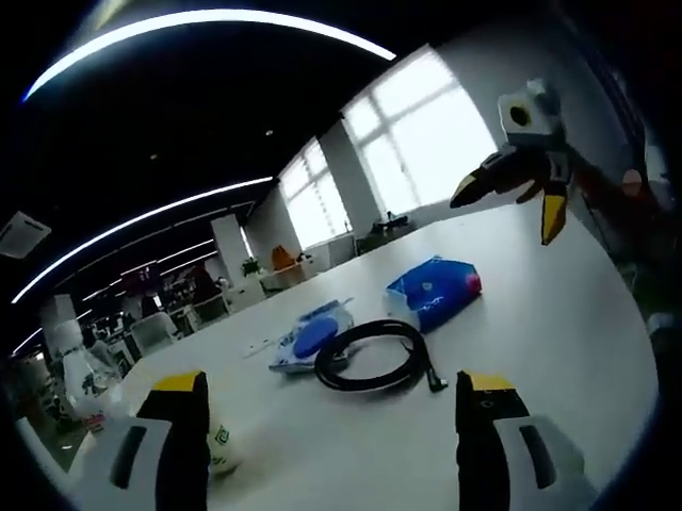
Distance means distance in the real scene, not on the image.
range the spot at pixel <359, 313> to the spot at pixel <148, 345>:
115.5 inches
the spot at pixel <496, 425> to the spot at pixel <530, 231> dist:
23.9 inches
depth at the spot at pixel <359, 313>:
17.1 inches
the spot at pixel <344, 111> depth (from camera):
112.2 inches
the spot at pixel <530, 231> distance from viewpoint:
18.2 inches
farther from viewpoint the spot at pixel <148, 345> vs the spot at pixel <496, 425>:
the spot at pixel <148, 345>
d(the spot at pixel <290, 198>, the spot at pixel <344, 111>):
88.2 inches
